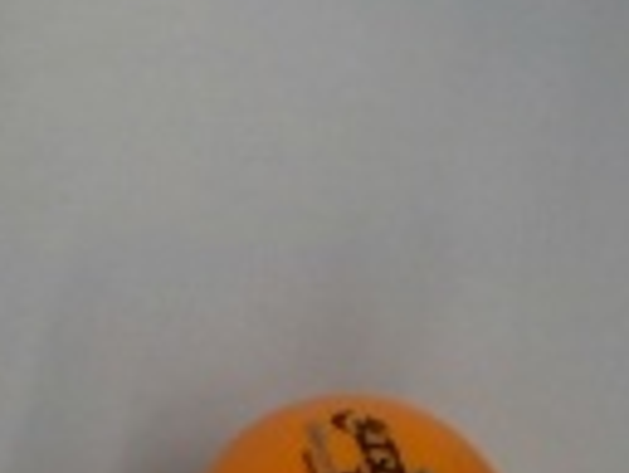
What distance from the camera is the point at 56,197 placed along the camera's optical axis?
0.158 metres

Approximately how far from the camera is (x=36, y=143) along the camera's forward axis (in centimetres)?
16.1

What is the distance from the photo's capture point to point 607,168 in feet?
0.580

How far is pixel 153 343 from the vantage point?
0.504ft

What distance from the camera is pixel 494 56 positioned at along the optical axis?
0.592 feet

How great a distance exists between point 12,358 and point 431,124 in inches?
2.96

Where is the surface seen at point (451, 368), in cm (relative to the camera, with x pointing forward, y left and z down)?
(16.1, -1.9, 2.0)

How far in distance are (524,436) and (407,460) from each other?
49 millimetres

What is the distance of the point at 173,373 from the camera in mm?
153

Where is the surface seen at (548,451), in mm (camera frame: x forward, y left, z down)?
(159, -33, 31)

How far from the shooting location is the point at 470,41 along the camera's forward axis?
0.181m

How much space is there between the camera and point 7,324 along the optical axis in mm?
150

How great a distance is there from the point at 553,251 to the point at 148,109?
66mm

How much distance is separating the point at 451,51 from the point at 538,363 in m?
0.052

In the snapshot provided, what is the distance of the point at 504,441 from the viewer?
159 mm

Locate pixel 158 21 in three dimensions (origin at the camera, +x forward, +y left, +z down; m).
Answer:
(0.172, 0.026, -0.034)
